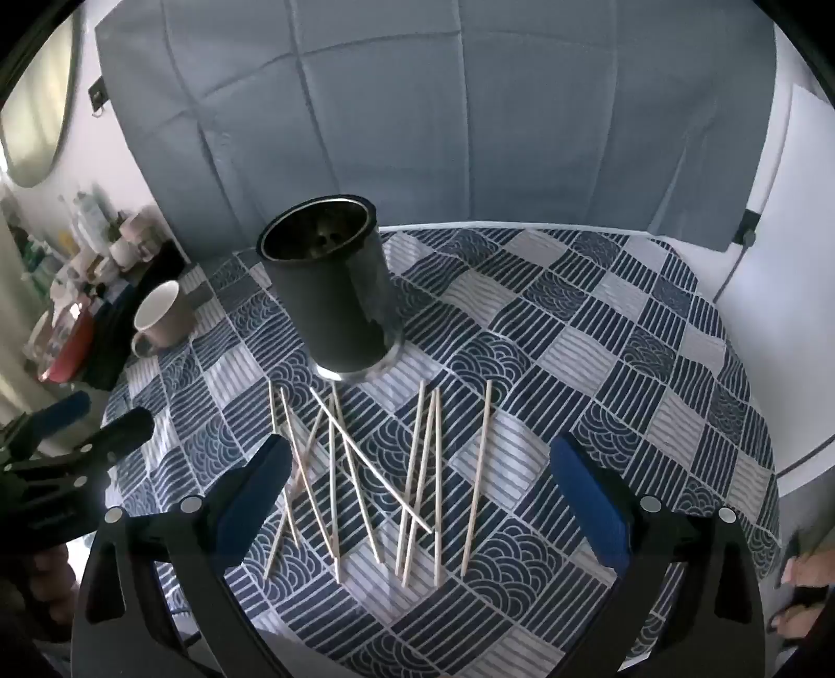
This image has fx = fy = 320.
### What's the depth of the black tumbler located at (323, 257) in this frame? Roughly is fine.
About 0.22 m

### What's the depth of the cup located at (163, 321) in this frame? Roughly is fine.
About 0.36 m

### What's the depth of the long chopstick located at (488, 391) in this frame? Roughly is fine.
About 0.32 m

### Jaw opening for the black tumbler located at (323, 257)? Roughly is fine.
About 0.10 m

